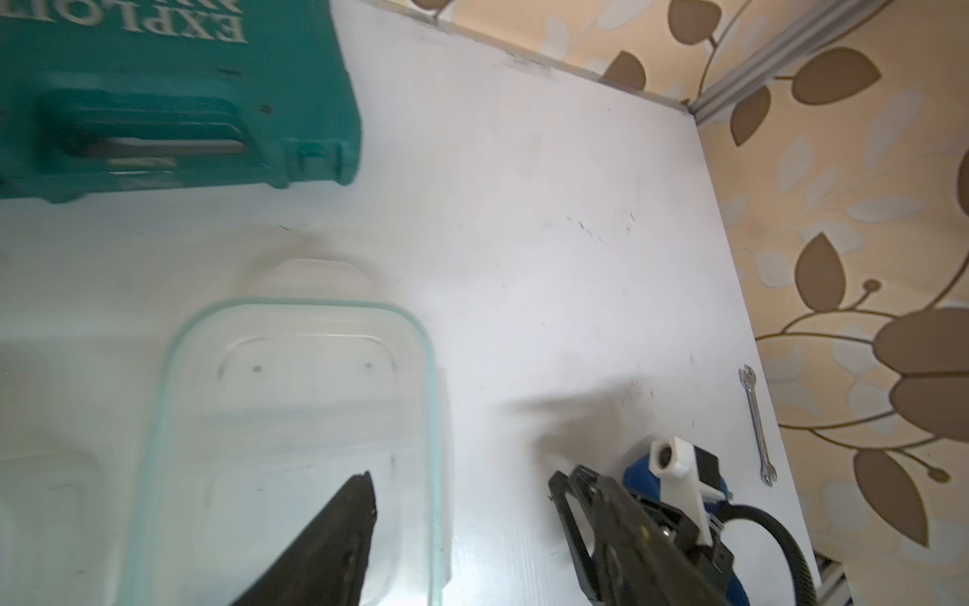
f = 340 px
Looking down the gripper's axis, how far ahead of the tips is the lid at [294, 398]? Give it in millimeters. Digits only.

124

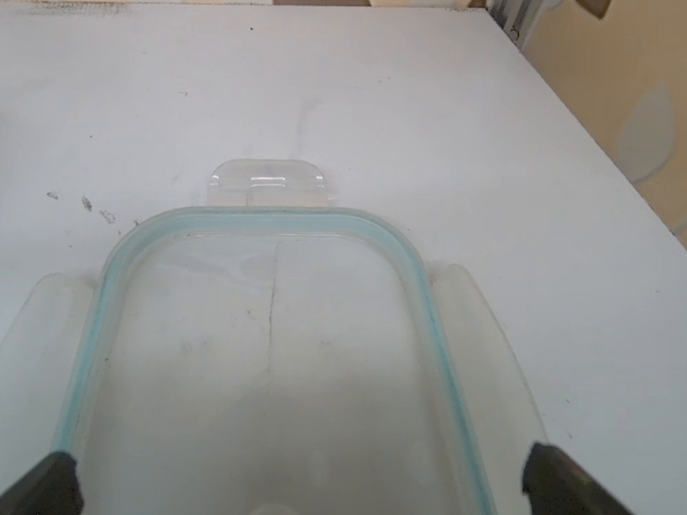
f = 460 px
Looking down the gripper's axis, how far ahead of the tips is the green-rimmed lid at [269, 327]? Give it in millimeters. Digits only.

104

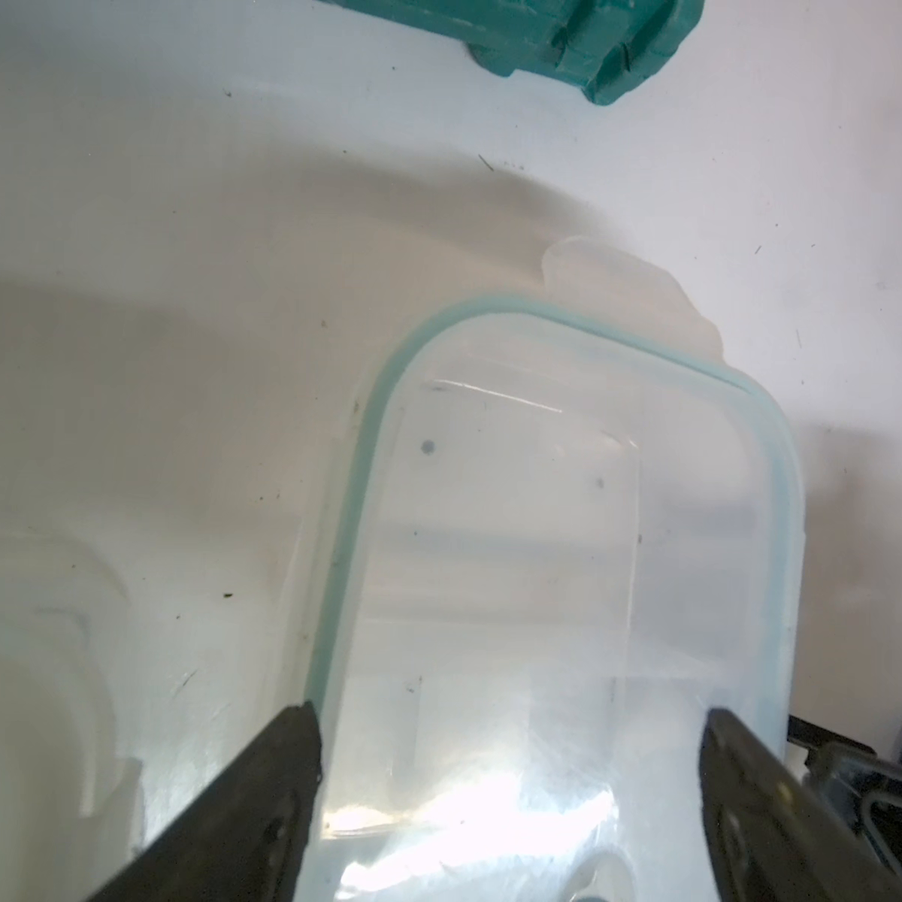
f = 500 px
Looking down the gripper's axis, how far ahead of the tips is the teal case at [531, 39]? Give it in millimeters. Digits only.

138

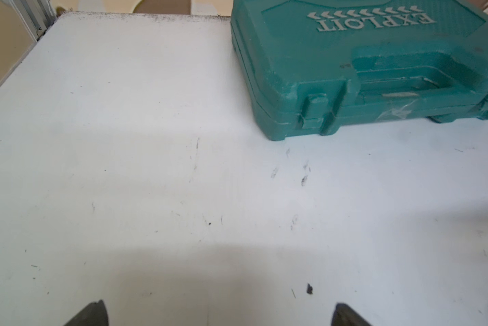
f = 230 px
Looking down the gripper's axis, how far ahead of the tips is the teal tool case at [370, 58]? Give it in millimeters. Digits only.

157

